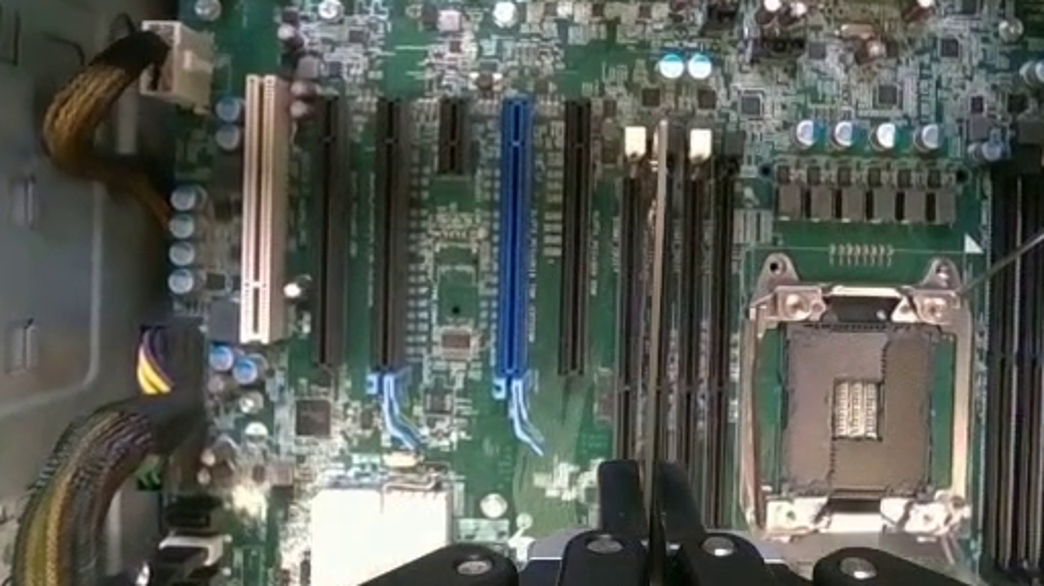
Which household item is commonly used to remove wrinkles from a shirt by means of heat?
A clothes iron.

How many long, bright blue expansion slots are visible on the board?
One slot.

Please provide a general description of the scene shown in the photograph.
The photograph shows a green computer motherboard fitted with expansion slots, memory slots and a metal-framed socket on the right. Bundles of cables run along the left side beside a grey metal surface. Black gripper parts are visible at the bottom edge.

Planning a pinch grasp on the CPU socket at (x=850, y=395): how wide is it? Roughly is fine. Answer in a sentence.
To fit around the CPU socket at (x=850, y=395), the fingers should spread 8 cm.

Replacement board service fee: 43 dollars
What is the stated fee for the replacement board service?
The stated fee is 43 dollars.

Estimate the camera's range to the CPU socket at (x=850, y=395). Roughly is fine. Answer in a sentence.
From the lens, the CPU socket at (x=850, y=395) is about 27 cm away.

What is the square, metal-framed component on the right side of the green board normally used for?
It is normally used to hold a computer's processor and connect it to the board.

